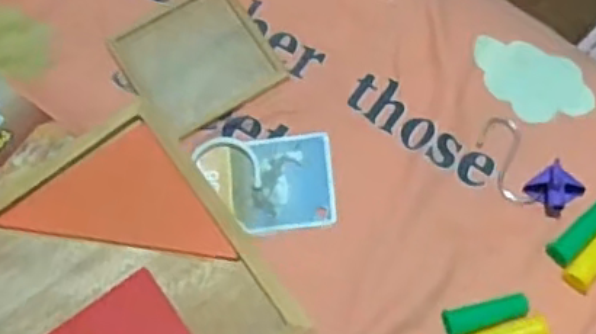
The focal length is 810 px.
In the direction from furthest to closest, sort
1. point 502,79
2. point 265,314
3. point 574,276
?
point 502,79 > point 574,276 > point 265,314

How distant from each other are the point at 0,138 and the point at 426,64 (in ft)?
1.053

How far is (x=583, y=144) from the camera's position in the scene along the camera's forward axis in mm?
592

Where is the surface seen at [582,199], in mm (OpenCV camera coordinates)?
(201, 23, 572)

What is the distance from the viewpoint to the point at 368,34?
63.1cm

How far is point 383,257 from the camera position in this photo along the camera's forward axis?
1.867 ft

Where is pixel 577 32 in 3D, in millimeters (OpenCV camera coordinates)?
(400, -192, 1150)

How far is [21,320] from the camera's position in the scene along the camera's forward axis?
380 mm

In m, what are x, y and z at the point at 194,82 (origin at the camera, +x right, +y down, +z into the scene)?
(-0.080, -0.066, 0.623)

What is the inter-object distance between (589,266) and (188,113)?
1.009 ft

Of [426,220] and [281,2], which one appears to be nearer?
[426,220]

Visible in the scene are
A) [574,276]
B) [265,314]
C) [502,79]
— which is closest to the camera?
[265,314]

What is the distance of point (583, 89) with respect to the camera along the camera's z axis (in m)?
0.608

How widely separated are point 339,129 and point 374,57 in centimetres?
6.6

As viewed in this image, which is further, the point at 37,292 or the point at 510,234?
the point at 510,234

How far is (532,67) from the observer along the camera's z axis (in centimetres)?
61.5

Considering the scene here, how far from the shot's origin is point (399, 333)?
549 mm

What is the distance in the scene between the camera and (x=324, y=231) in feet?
1.903

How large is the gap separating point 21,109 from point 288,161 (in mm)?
203

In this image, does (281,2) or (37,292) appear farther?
(281,2)

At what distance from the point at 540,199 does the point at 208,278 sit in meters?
0.295

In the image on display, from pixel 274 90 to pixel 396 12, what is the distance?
114 millimetres

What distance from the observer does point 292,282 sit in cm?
56.7
